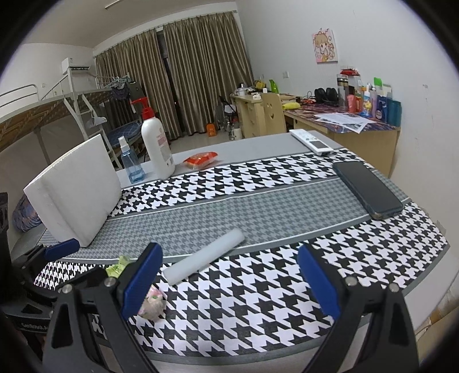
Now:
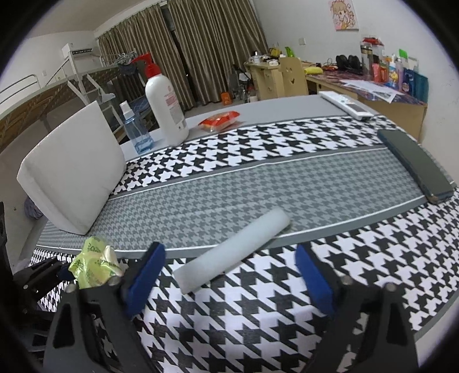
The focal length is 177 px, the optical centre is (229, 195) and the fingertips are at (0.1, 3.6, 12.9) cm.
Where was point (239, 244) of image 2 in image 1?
[207, 253]
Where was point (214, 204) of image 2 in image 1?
[193, 227]
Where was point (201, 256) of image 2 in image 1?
[181, 260]
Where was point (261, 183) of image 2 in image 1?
[228, 212]
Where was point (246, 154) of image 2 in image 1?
[219, 189]
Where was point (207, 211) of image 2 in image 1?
[188, 231]
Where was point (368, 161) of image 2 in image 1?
[318, 191]
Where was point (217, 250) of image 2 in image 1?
[192, 256]
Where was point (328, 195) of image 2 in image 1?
[277, 219]
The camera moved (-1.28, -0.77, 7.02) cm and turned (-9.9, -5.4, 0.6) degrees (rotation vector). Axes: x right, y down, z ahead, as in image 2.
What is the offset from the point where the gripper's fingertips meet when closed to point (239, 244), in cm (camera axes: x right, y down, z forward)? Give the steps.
In image 1: (207, 253)
Lens distortion: small
With the camera's turn undone = (207, 253) rotated by (9.9, 5.4, -0.6) degrees = (225, 220)
Shift in y = 220 - 244 = -24 px
Pixels from centre = 220 - 195 = 25 px
Depth = (focal length * move down - pixels from centre * move ahead) / shift = (177 * (-0.77) - 25 * 7.02) / (-24) = (-136.29 - 175.5) / (-24) = -311.79 / (-24) = 13.0 cm
Right of the camera = (x - centre x) * depth / focal length = (239 - 229) * 13.0 / 177 = 0.7 cm
Down from the camera = (y - centre y) * depth / focal length = (244 - 195) * 13.0 / 177 = 3.6 cm
From the fingertips = (right, down, depth) - fingertips = (0.7, 3.6, 13.0) - (0.1, 3.6, 12.9) = (0.6, 0.0, 0.1) cm
Between the fingers? yes
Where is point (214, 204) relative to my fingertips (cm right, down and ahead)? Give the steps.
In image 1: (193, 227)
Lens distortion: small
With the camera's turn undone = (193, 227) rotated by (9.9, 5.4, -0.6) degrees = (211, 196)
Shift in y = 196 - 204 = -8 px, too small to triangulate
Depth by eye: about 18.8 cm
Right of the camera = (x - centre x) * depth / focal length = (214 - 229) * 18.8 / 177 = -1.6 cm
Down from the camera = (y - centre y) * depth / focal length = (204 - 195) * 18.8 / 177 = 1.0 cm
From the fingertips = (right, down, depth) - fingertips = (-1.6, 1.0, 18.8) - (0.1, 3.6, 12.9) = (-1.7, -2.6, 5.9) cm
Between the fingers? no
